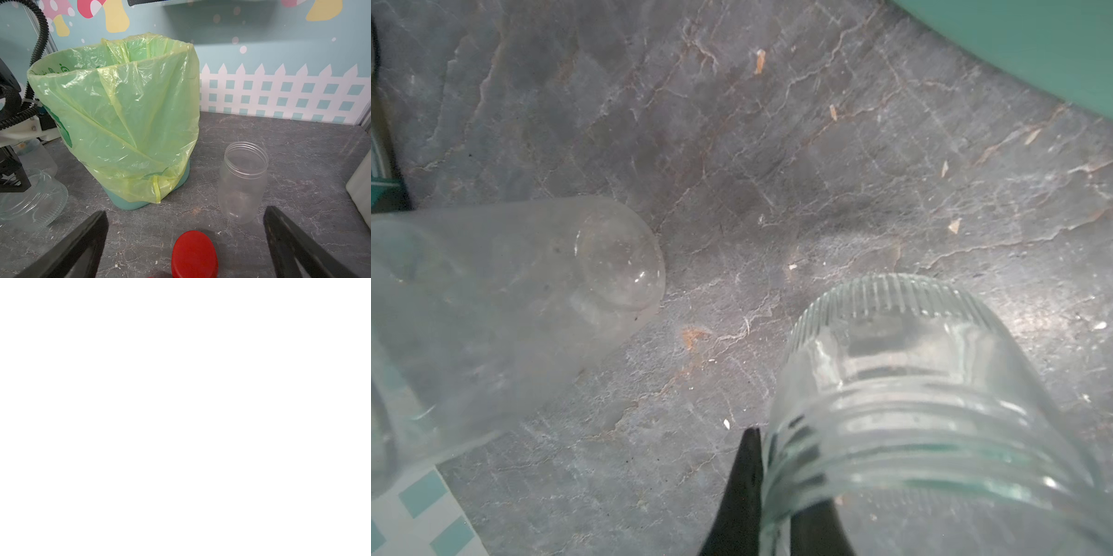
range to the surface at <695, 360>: 0.193 m
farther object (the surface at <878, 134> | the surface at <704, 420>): the surface at <704, 420>
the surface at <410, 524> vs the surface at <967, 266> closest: the surface at <967, 266>
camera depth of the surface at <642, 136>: 0.162 m
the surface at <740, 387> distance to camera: 0.189 m
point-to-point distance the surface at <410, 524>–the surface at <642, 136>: 0.460 m
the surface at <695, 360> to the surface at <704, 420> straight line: 0.040 m
